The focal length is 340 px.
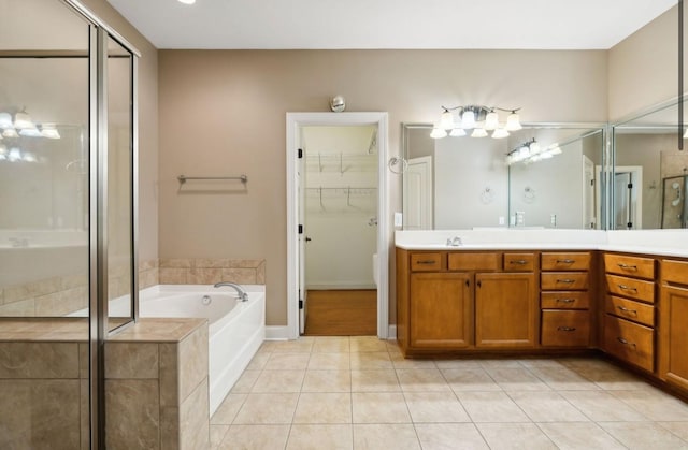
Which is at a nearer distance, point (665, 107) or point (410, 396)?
point (410, 396)

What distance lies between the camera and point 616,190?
290 centimetres

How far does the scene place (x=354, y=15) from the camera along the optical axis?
8.27 ft

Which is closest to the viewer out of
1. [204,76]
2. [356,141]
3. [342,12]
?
[342,12]

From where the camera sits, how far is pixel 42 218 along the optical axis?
1.65 m

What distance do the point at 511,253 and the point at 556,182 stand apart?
1.01 m

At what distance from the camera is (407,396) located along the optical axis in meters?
2.05

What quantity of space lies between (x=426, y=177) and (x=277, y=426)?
2212 mm

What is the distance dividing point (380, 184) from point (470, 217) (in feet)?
2.80

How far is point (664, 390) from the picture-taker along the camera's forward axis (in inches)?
82.6

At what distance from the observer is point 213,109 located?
3.01 meters

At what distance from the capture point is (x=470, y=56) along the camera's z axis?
302 cm

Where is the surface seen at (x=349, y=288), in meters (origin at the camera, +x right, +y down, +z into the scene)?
(0.09, 0.99, 5.34)

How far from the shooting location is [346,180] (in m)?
5.30

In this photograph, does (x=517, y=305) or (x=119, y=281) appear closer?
(x=119, y=281)

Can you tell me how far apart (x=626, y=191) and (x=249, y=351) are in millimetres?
3293

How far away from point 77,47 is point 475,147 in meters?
2.80

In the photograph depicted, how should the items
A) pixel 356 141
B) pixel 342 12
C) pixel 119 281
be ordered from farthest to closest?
pixel 356 141 → pixel 342 12 → pixel 119 281

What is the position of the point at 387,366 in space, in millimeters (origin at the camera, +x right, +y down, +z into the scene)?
(316, 1031, 2475)

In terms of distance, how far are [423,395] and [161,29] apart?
3295mm

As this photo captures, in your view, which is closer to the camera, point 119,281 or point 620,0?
point 119,281

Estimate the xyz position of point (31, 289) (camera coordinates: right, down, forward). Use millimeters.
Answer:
(-1461, 302, 1593)

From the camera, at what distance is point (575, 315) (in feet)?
8.36
